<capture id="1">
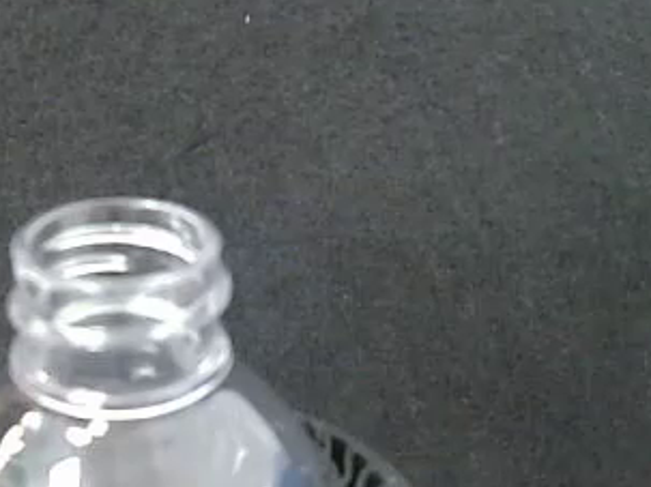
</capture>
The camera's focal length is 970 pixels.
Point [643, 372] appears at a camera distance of 220 mm.
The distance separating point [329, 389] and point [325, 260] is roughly 30 mm.
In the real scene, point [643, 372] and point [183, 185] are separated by 107 mm, point to point.
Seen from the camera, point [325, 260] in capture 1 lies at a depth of 218 mm.
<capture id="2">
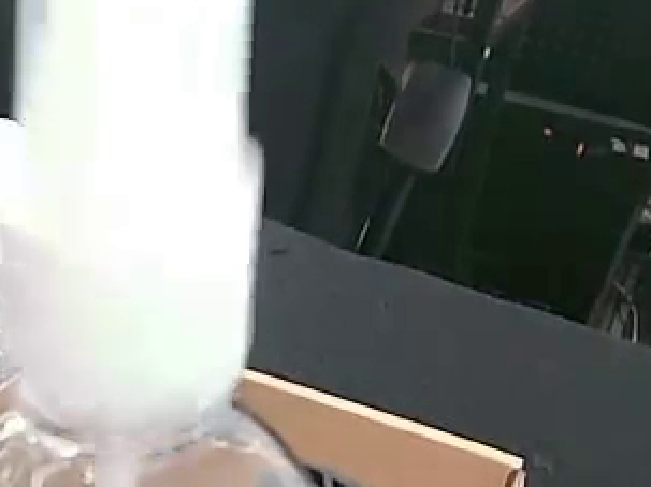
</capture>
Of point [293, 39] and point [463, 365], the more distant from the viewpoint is point [293, 39].
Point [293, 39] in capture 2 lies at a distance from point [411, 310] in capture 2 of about 378 mm.
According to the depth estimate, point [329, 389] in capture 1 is 206 mm from the camera.
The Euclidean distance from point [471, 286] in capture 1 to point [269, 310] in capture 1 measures 45 mm.
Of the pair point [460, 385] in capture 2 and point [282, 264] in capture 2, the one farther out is point [282, 264] in capture 2.
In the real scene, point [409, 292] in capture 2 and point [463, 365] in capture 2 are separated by 56 mm, point to point.
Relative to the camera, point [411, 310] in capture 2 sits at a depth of 443 mm.
